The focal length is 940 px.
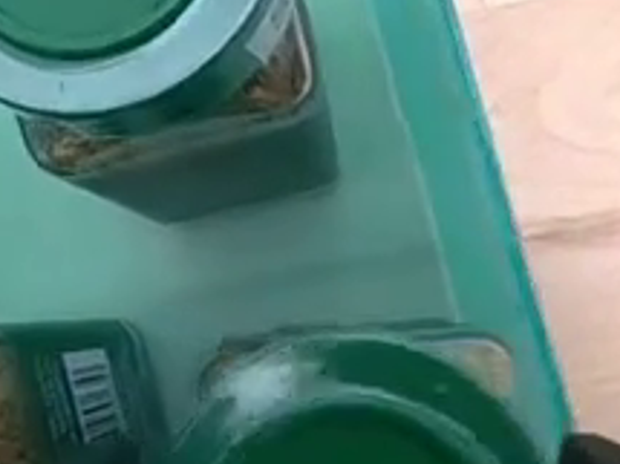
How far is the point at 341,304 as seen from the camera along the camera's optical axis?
205 mm

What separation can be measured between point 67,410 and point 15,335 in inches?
0.57

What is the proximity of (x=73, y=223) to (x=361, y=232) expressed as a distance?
0.211ft

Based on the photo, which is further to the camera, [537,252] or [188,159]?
[537,252]

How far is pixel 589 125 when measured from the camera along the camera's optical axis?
0.676 feet

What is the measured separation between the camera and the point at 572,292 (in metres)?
0.204

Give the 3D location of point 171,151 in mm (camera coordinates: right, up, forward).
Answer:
(-19, 11, 128)

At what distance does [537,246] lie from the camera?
20.5 cm

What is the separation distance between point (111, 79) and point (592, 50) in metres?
0.136

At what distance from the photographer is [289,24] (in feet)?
0.384

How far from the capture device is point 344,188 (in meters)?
0.207

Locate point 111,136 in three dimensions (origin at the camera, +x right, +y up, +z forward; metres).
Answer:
(-0.024, 0.011, 0.112)

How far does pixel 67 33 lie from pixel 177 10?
0.012m

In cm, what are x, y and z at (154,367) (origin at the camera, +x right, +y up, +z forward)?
(-3.5, -3.0, 20.4)

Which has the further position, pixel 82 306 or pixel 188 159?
pixel 82 306

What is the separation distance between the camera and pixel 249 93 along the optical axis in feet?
0.379

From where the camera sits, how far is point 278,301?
0.676 ft

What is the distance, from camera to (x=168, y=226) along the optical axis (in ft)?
0.682

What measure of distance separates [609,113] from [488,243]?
39mm

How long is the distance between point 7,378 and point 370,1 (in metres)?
0.121
